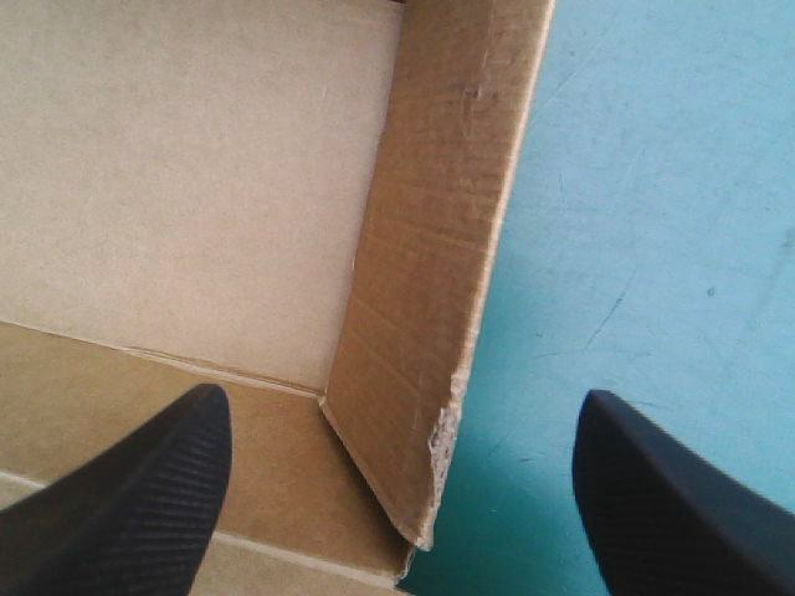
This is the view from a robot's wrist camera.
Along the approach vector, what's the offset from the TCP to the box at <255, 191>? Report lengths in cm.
16.3cm
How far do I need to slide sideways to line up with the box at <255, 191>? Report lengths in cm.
left by 6.4cm
